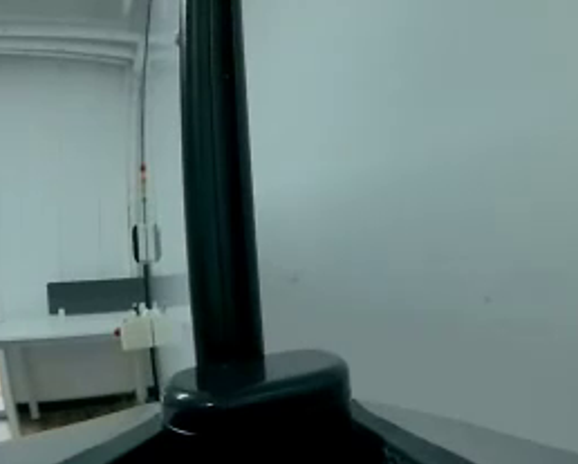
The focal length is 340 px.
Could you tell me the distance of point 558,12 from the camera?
1.136 ft

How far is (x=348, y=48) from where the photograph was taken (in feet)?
2.37

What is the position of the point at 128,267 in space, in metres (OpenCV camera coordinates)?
(-1.170, 0.265, 2.332)

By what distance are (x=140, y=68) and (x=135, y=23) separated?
0.34 m

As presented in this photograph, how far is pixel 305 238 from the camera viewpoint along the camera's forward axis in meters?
0.88

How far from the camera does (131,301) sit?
2.23 m

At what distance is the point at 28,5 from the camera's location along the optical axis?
66.33 inches

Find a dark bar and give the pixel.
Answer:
(216, 108)

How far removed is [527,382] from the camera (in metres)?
0.42

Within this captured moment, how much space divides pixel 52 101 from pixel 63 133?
0.830 ft

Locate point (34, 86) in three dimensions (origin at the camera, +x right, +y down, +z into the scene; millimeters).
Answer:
(-1821, -1048, 1976)

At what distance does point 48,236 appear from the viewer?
6.737 ft

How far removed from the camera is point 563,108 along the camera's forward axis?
0.37 meters

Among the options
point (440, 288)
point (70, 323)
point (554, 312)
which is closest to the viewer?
point (554, 312)

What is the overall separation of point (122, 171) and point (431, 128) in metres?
2.32

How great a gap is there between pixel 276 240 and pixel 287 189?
0.522 feet

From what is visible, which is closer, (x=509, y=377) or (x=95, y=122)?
(x=509, y=377)

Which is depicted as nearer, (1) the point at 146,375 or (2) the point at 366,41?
(2) the point at 366,41
